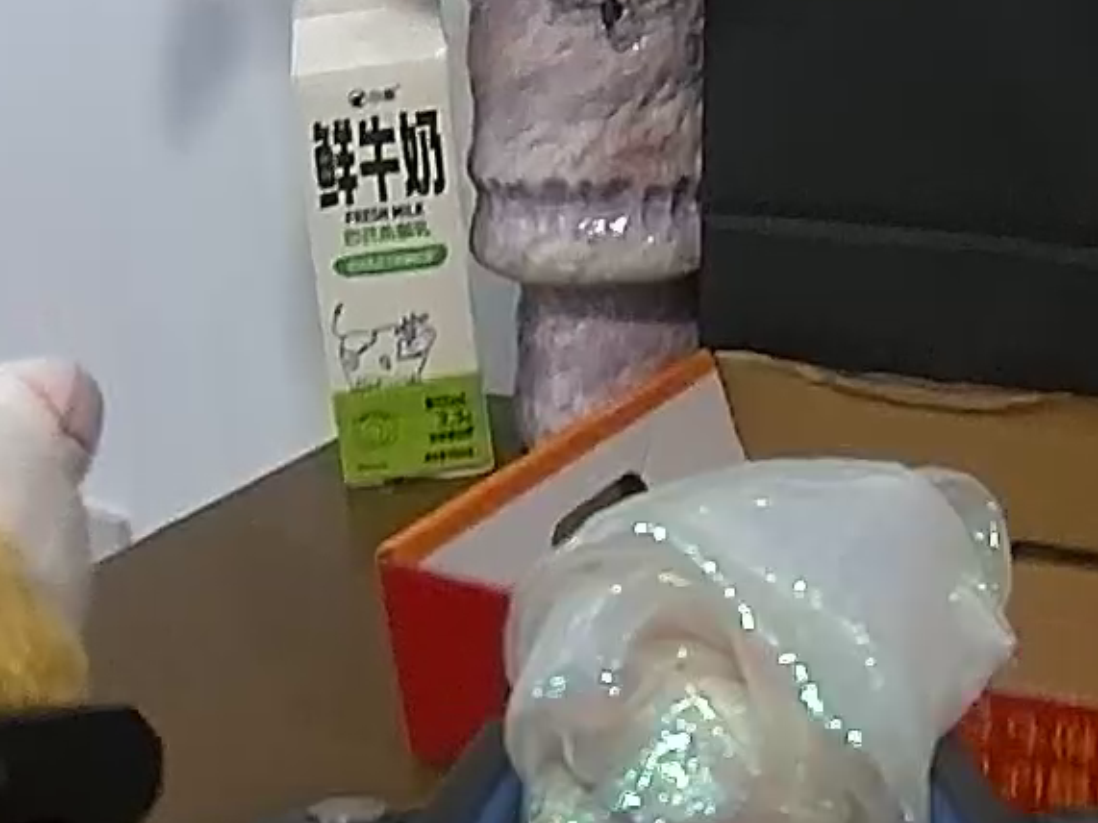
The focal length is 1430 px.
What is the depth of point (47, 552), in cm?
19.6
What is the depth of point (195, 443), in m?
0.97
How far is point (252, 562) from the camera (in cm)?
59.1
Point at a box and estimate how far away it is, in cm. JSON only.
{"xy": [368, 39], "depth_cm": 61.9}
